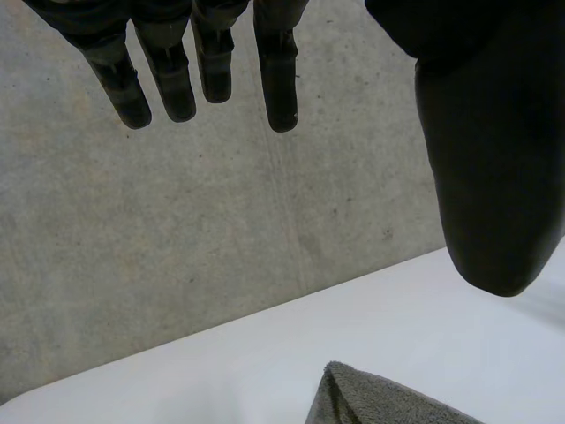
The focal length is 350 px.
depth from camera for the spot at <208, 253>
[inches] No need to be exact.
25

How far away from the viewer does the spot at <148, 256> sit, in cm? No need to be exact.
61

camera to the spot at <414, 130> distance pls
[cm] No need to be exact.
74

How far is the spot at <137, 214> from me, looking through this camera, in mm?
601

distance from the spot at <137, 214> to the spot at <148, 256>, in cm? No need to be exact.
8

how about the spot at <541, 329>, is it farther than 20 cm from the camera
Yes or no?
yes

